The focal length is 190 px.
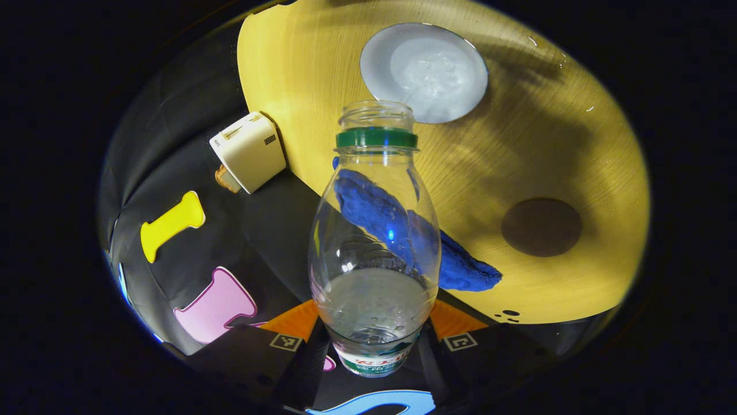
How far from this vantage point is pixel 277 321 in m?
0.081

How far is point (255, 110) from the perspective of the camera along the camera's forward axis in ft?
1.225

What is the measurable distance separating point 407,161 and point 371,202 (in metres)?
0.028

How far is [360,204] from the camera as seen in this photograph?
74mm

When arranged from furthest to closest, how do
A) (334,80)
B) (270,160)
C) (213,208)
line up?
(270,160) > (213,208) > (334,80)

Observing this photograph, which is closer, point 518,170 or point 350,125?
point 350,125

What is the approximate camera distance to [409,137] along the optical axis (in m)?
0.075

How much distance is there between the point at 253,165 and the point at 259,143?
0.070 m

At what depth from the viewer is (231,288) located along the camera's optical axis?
0.856 feet

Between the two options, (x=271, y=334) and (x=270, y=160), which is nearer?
(x=271, y=334)

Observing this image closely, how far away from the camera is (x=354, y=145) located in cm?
7.4

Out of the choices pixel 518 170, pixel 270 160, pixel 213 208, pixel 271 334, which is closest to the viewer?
pixel 271 334

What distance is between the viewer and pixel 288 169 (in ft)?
1.664

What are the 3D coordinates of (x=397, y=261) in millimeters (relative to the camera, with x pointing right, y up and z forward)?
(12, -25, 75)

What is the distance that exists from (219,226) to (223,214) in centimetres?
3.6

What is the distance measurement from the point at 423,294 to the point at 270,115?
48.8cm

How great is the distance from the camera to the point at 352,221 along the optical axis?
2.94 inches

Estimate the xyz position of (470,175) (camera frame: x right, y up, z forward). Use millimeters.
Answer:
(108, 41, 172)

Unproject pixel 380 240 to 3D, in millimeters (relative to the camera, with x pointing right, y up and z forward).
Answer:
(5, -14, 74)

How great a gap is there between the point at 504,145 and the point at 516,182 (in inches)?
1.69

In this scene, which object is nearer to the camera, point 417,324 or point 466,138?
point 417,324

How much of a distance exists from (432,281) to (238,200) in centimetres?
48.5

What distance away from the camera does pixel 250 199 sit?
0.412 metres
